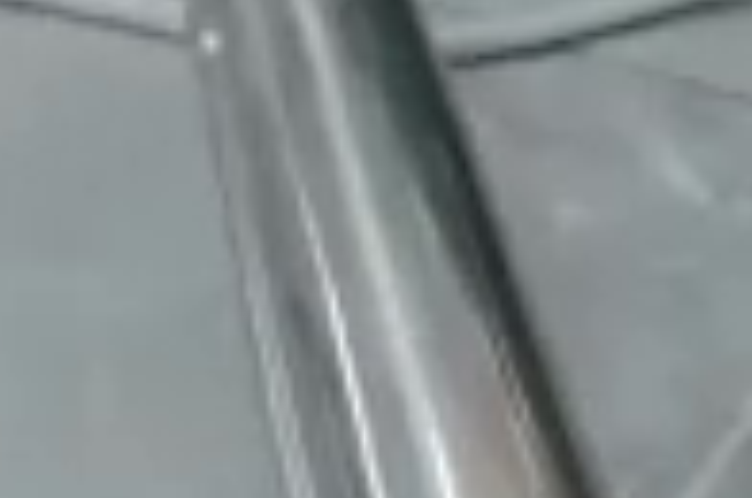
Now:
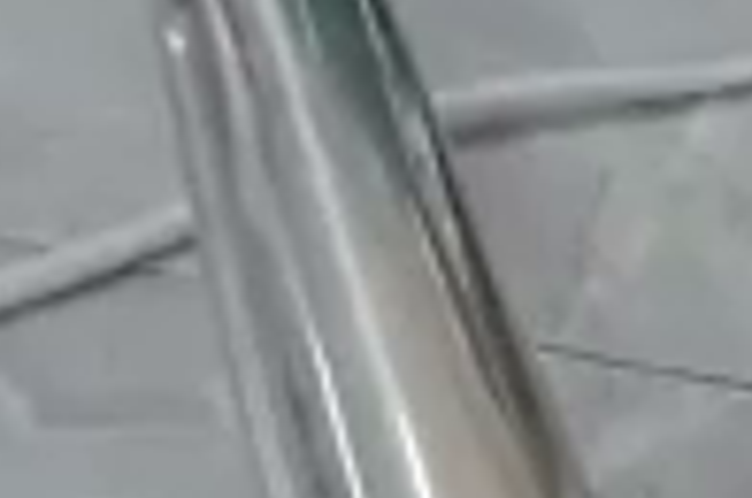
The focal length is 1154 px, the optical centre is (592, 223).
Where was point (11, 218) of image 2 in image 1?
out of view
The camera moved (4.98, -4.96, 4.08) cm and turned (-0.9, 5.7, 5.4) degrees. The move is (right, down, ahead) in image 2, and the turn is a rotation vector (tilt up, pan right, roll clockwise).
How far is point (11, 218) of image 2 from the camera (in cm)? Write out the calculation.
Match in image 1: out of view, so can't triangulate
Depth ≈ 20.8 cm
